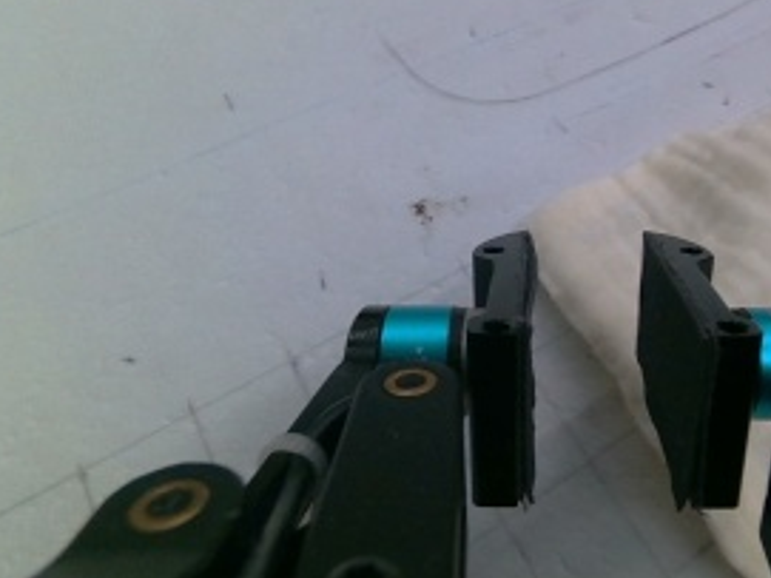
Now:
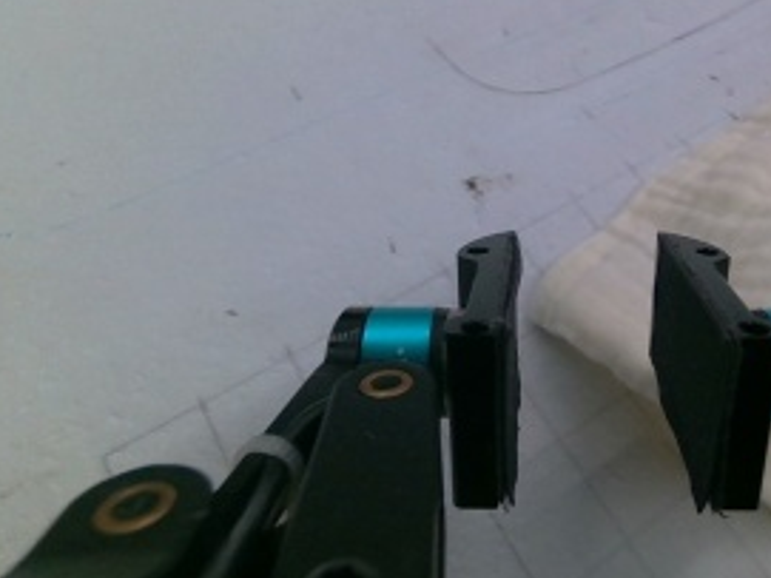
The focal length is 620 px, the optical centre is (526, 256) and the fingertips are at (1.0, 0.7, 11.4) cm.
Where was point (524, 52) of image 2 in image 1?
[492, 55]
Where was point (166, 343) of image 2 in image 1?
[49, 395]
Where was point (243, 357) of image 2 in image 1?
[136, 414]
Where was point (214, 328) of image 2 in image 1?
[106, 377]
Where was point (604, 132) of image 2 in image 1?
[578, 147]
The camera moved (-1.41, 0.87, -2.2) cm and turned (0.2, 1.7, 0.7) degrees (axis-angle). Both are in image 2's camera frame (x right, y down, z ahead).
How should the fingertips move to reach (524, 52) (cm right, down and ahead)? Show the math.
Same point in image 1: (492, 55)
Lens distortion: small
With the camera's turn undone = (492, 55) rotated by (-0.2, -1.7, -0.7) degrees = (471, 58)
Shift in x = 471 − 524 = -53 px
Pixels from centre = 471 − 526 = -55 px
Depth = (focal length × move right − pixels from centre × move ahead) ÷ shift = (620 × (-1.41) − (-55) × (-2.2)) ÷ (-53) = (-874.2 − 121) ÷ (-53) = -995.2 ÷ (-53) = 18.8 cm
Right of the camera = (x − centre x) × depth ÷ focal length = (524 − 526) × 18.8 ÷ 620 = -0.1 cm
Down from the camera = (y − centre y) × depth ÷ focal length = (52 − 256) × 18.8 ÷ 620 = -6.2 cm
Offset = (right, down, depth) − fingertips = (-0.1, -6.2, 18.8) − (1.0, 0.7, 11.4) = (-1.1, -6.9, 7.4) cm
Between the fingers? no
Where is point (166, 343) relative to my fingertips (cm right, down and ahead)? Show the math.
Same point in image 1: (49, 395)
Lens distortion: small
With the camera's turn undone = (49, 395) rotated by (-0.2, -1.7, -0.7) degrees = (20, 407)
Shift in x = 20 − 166 = -146 px
Pixels from centre = 20 − 526 = -506 px
Depth = (focal length × move right − pixels from centre × move ahead) ÷ shift = (620 × (-1.41) − (-506) × (-2.2)) ÷ (-146) = (-874.2 − 1113.2) ÷ (-146) = -1987.4 ÷ (-146) = 13.6 cm
Right of the camera = (x − centre x) × depth ÷ focal length = (166 − 526) × 13.6 ÷ 620 = -7.9 cm
Down from the camera = (y − centre y) × depth ÷ focal length = (343 − 256) × 13.6 ÷ 620 = 1.9 cm
Offset = (right, down, depth) − fingertips = (-7.9, 1.9, 13.6) − (1.0, 0.7, 11.4) = (-8.9, 1.2, 2.2) cm
Between the fingers? no
